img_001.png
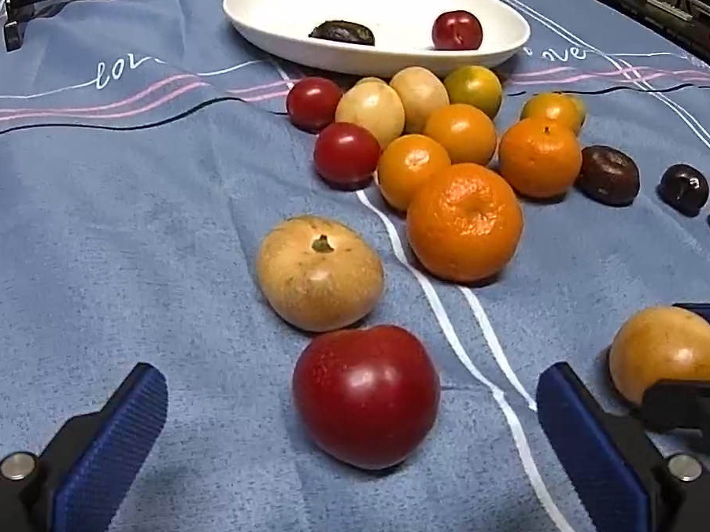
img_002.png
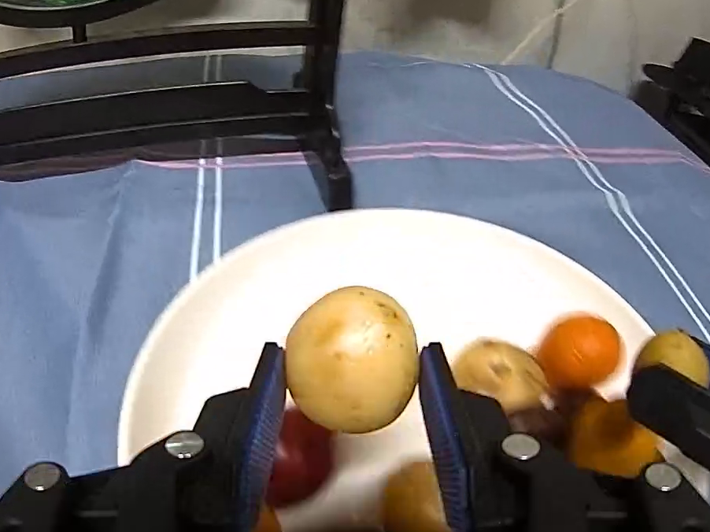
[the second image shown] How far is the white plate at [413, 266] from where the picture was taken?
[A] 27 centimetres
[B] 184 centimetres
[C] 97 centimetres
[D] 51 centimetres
[A] 27 centimetres
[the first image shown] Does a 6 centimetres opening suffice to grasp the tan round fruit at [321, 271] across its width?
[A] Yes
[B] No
[A] Yes
